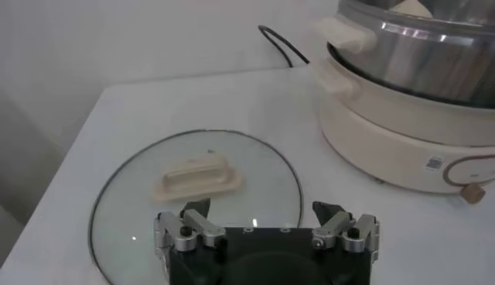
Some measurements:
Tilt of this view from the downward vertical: 48°
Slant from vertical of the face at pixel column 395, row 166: 2°
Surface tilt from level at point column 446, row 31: 83°
